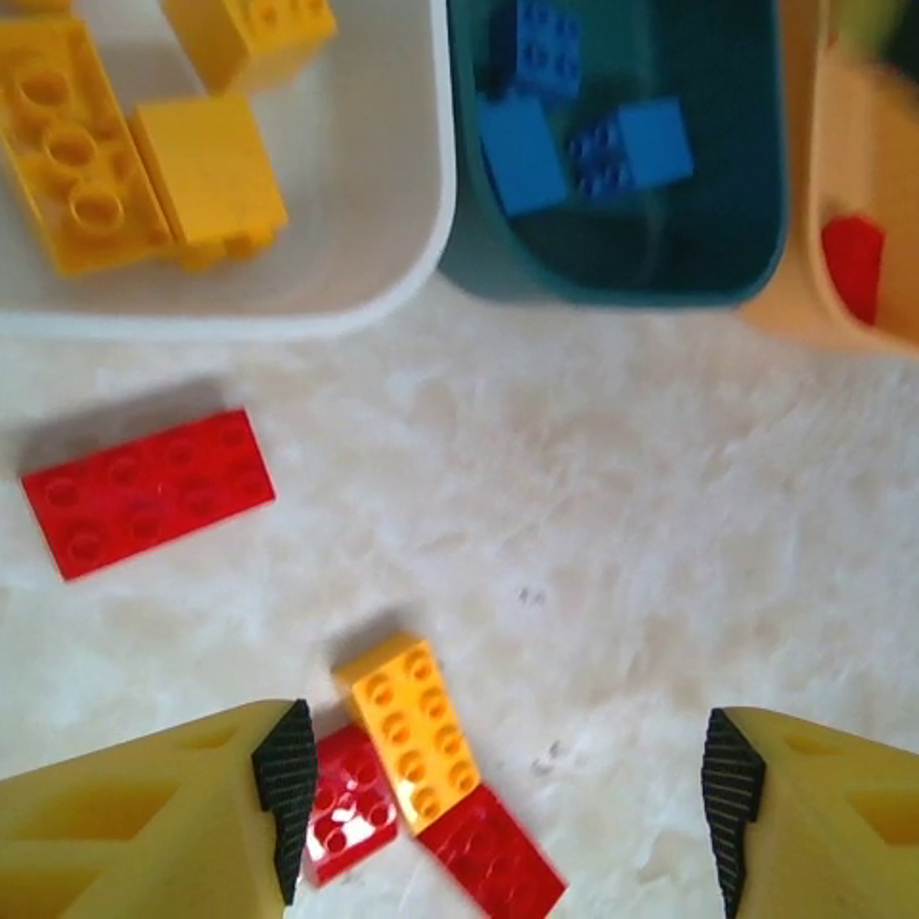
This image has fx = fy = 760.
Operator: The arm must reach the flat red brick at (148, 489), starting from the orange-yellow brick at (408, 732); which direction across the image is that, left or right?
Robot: Left.
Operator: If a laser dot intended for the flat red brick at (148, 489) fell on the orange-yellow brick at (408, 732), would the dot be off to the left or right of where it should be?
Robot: Right.
